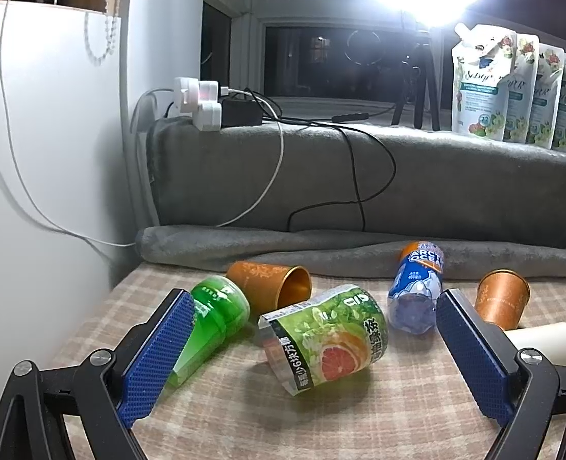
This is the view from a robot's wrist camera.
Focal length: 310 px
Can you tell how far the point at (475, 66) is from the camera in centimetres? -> 43.5
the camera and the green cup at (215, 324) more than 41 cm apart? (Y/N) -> N.
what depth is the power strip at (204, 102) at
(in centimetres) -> 41.5
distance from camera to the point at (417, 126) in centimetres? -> 48.3
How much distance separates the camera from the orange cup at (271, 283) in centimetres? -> 32.7
